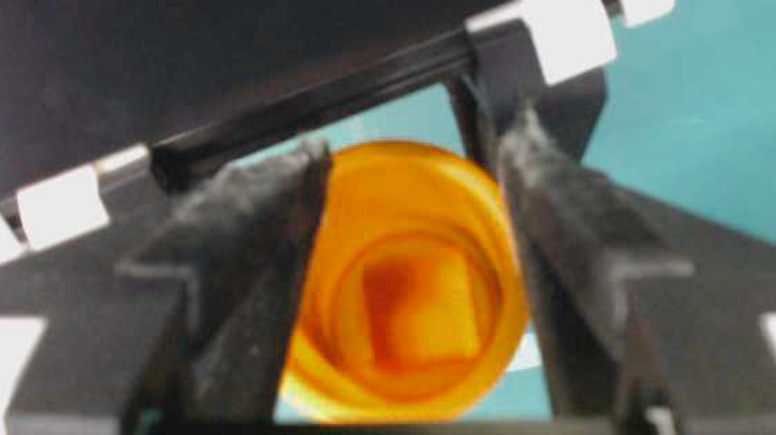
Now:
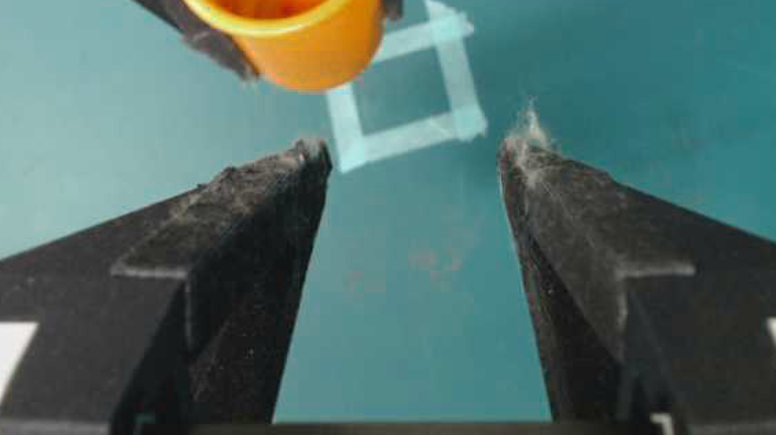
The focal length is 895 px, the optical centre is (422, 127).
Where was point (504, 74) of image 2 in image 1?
hidden
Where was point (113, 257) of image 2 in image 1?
on the gripper
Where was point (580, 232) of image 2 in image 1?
on the gripper
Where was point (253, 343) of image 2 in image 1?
on the gripper
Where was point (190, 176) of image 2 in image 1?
hidden
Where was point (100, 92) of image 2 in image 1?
hidden
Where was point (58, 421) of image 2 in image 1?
on the gripper
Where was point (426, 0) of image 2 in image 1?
hidden
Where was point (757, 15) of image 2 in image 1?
out of view
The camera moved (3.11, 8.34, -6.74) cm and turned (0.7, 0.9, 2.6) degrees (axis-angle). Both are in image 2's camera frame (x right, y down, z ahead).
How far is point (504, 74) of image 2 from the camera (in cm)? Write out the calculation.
In image 1: hidden, so can't triangulate
Estimated depth ≈ 39.6 cm
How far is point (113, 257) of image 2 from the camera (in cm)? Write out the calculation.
In image 1: it moves with the camera, so can't triangulate
Estimated depth ≈ 9.4 cm
